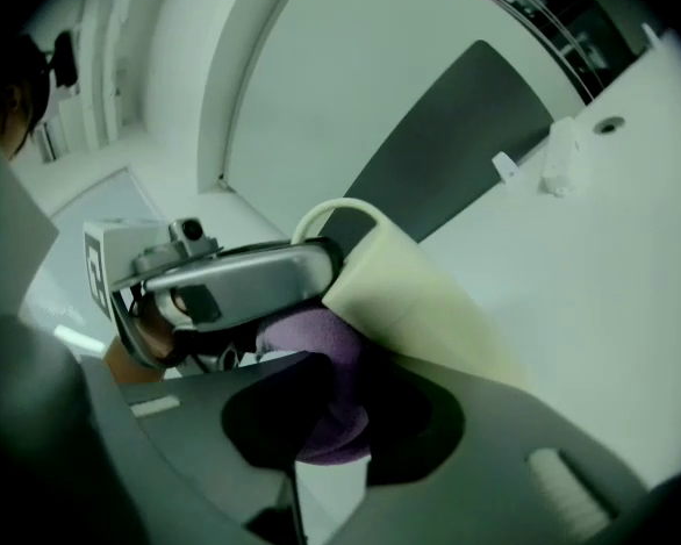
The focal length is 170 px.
Question: Does the point at (408, 203) fall at a range of less than 720 mm from the camera?
Answer: Yes.

Question: Which of the point at (447, 230) and the bunched purple cloth is at the front, depth-wise? Reply in plain English.
Answer: Of the point at (447, 230) and the bunched purple cloth, the one in front from the camera's view is the bunched purple cloth.

Question: camera to the point at (485, 213) distance pls
[millimetres] A rough figure will do. Reply in plain English.
Answer: The distance between the lens and the point at (485, 213) is 278 mm.

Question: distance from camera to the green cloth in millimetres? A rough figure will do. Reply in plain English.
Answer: I can't tell, because I don't see any green cloth.

